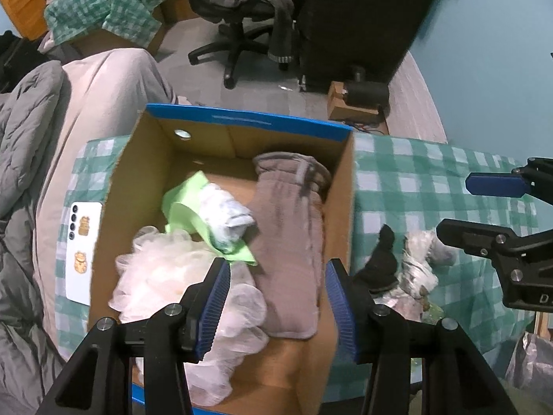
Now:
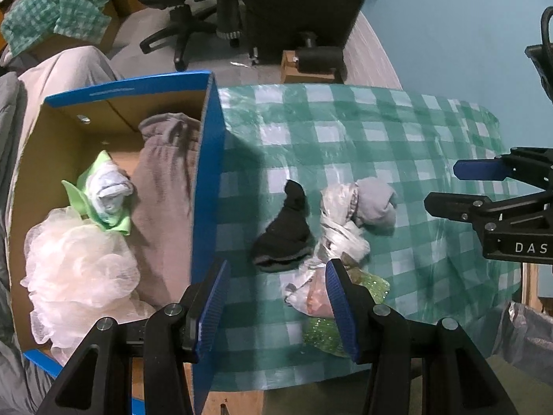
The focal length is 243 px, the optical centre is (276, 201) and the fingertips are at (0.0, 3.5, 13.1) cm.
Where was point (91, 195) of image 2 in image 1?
[209, 220]
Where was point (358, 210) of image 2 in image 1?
[431, 252]
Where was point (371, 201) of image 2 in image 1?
[442, 246]
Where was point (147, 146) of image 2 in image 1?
[268, 180]
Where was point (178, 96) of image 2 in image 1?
[311, 140]
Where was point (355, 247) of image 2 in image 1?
[429, 281]
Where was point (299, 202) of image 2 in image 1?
[390, 243]
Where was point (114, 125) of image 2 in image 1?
[214, 148]
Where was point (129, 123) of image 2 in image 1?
[237, 151]
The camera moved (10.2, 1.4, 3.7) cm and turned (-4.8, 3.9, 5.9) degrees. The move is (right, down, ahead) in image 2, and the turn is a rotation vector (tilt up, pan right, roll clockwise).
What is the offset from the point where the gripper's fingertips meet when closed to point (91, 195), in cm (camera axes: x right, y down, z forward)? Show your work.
Same point in image 1: (209, 220)
Lens distortion: too large to triangulate
Depth ≈ 17.8 cm
Right of the camera ≈ -17.2 cm
Down from the camera ≈ -0.6 cm
Offset = (right, down, depth) − fingertips = (-17.2, -0.6, 17.8) − (0.0, 3.5, 13.1) = (-17.2, -4.1, 4.7) cm
If I closed now, would that point be between the fingertips? no
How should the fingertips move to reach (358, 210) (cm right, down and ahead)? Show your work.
Same point in image 1: (431, 252)
Lens distortion: too large to triangulate
Depth ≈ 24.2 cm
Right of the camera ≈ 8.5 cm
Down from the camera ≈ 0.9 cm
Offset = (right, down, depth) − fingertips = (8.5, 0.9, 24.2) − (0.0, 3.5, 13.1) = (8.5, -2.6, 11.1) cm
If I closed now, would that point be between the fingertips? no
